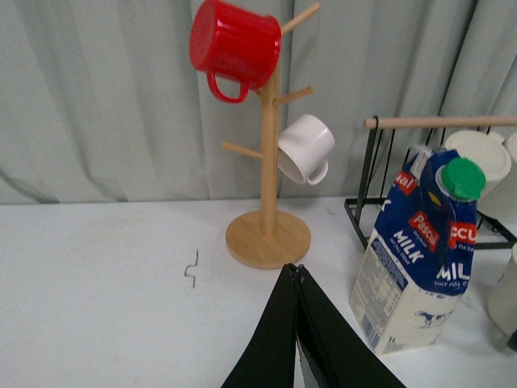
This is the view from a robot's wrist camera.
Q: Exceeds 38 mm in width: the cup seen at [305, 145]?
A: yes
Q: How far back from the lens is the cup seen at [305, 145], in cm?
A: 40.1 cm
